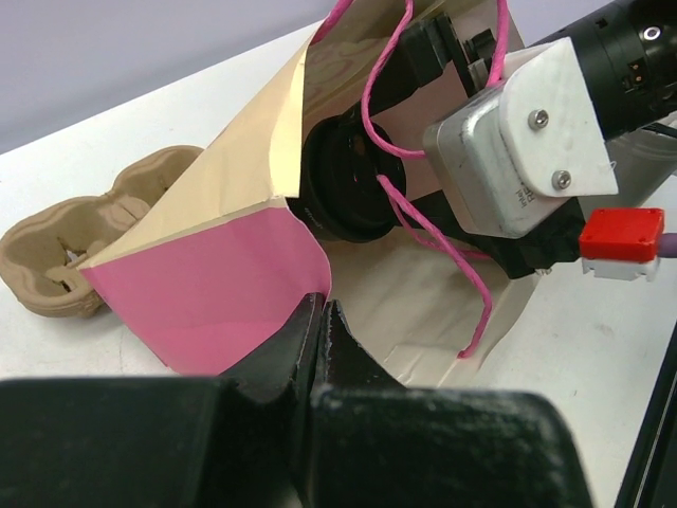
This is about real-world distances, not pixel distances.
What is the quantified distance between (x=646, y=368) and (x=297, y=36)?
0.707 m

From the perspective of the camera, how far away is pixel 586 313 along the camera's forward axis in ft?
1.404

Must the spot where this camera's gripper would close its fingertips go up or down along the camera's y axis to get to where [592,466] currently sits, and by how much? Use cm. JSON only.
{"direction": "down", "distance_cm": 15.3}

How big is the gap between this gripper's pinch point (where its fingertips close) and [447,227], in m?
0.131

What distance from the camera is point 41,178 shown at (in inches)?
18.48

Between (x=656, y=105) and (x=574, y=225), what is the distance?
0.269ft

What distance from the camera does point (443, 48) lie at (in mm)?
178

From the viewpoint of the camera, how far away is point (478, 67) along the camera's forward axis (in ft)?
0.568

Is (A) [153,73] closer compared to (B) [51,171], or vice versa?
(B) [51,171]

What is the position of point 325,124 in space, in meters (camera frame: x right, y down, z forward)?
(-0.007, -0.087, 0.271)

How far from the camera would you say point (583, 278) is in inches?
17.95

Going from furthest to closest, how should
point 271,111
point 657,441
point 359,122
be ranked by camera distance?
1. point 657,441
2. point 359,122
3. point 271,111

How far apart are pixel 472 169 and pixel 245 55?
66.3cm

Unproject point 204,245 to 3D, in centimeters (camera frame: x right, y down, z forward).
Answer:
(-5.3, -0.6, 16.7)

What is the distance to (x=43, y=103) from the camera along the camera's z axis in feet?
1.683

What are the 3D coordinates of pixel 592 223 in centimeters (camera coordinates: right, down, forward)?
(7.8, -1.1, 12.5)

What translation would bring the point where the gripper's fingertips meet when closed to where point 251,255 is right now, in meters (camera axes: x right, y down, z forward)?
(-0.027, -0.018, 0.005)

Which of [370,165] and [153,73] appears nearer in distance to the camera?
[370,165]

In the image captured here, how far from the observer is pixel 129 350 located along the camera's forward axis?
35.8 cm

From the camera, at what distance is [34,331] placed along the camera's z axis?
35.9cm

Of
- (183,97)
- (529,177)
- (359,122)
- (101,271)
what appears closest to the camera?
(529,177)

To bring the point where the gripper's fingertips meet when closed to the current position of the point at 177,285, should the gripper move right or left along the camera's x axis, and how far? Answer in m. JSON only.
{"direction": "left", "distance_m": 0.070}

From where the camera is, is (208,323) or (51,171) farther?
(51,171)

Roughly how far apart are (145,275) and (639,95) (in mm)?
234

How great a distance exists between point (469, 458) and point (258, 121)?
0.455 feet

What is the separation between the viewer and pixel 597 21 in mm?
166

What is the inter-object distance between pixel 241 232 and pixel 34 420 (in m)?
0.121
